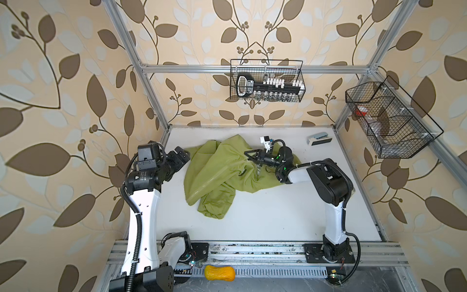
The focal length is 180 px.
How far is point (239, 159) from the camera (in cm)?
90.6
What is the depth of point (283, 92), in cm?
87.5
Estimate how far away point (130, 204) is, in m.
0.424
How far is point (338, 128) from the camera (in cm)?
124.0
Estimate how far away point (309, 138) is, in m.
1.114
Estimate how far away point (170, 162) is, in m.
0.620
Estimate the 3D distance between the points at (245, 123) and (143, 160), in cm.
82.2
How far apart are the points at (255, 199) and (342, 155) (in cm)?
61.0
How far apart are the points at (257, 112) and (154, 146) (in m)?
0.766
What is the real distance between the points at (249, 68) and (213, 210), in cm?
72.2
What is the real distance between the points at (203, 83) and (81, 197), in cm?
74.3
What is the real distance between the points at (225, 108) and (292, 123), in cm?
47.8
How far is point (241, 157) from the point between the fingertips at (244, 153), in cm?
3.1
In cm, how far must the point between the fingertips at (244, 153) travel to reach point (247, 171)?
9.5
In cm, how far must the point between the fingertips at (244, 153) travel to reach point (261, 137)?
11.5
